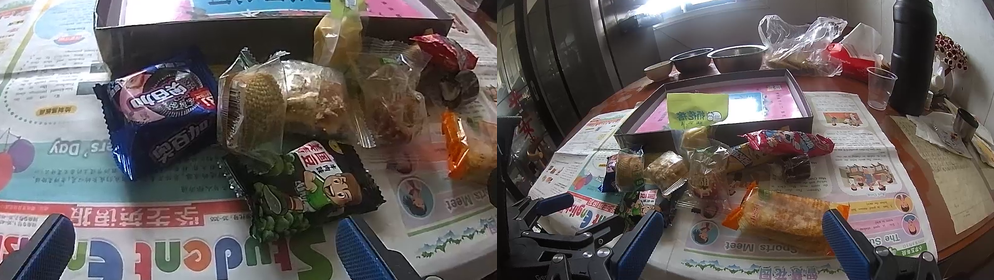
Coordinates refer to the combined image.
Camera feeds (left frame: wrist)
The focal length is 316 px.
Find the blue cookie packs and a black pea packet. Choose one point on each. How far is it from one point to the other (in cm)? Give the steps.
Blue cookie packs: at (160, 108), depth ≈ 15.9 cm
Black pea packet: at (304, 190), depth ≈ 13.7 cm
Offset in the image plane ≈ 7.8 cm
Depth offset = 15.9 − 13.7 = 2.2 cm
Straight-line distance = √(offset in the image plane² + depth offset²) = √(7.8² + 2.2²) = 8.1 cm
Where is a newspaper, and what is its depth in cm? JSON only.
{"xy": [11, 164], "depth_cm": 16.9}
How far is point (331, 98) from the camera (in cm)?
16.3
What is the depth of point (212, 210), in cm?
15.5
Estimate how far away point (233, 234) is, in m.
0.146
